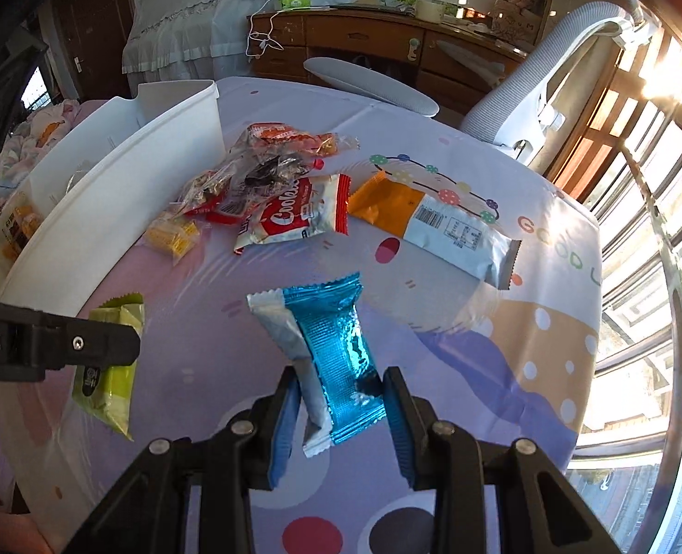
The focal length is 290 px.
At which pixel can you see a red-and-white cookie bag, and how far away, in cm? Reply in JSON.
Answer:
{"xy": [294, 214], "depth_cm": 18.7}

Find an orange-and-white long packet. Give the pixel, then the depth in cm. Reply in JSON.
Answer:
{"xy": [433, 218], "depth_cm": 19.1}

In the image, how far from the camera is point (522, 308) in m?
0.177

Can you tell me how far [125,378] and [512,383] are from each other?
8.71 inches

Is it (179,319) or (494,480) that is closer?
(494,480)

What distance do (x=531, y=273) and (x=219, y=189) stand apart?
253 mm

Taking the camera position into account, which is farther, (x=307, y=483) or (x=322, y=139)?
(x=322, y=139)

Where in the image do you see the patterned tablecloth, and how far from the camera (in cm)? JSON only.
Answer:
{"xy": [479, 375], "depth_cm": 15.3}

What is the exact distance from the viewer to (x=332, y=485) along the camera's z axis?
0.400 ft

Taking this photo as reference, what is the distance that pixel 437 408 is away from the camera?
0.144 meters

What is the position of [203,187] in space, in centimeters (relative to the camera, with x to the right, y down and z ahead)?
(-10.0, -6.7, 18.3)

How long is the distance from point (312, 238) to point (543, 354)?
0.190 metres

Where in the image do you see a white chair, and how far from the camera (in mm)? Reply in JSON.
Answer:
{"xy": [513, 94], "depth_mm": 284}

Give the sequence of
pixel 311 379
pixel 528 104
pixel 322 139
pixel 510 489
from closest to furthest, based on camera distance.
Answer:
pixel 510 489, pixel 311 379, pixel 322 139, pixel 528 104

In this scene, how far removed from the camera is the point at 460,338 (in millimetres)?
166

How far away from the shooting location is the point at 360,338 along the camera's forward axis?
11.0 cm

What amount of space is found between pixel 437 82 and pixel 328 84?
62.9 centimetres

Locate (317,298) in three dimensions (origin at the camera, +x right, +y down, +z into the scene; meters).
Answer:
(-0.009, 0.008, 0.110)

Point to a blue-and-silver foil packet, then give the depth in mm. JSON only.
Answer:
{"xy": [336, 352], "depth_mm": 105}

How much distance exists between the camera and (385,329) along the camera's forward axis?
0.170 metres

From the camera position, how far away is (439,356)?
0.161 metres

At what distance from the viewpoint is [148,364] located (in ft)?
0.502
